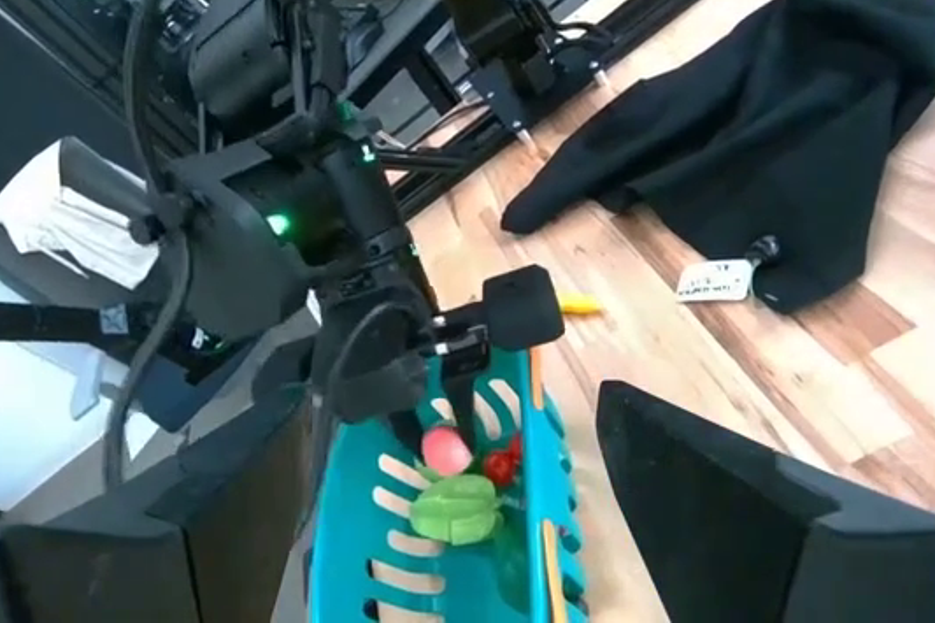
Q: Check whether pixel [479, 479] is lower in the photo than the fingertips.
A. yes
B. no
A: A
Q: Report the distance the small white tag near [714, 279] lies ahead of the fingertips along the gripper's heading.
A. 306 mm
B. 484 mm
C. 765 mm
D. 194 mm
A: A
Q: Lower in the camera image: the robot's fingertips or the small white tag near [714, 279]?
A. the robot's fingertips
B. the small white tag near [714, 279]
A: A
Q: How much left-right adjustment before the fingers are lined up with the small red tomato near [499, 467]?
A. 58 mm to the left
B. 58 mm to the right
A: B
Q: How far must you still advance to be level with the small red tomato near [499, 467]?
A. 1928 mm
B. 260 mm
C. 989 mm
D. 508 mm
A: B
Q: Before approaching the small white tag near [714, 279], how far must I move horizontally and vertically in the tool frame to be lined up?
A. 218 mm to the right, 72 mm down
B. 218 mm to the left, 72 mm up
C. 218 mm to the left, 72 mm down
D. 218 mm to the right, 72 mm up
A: A
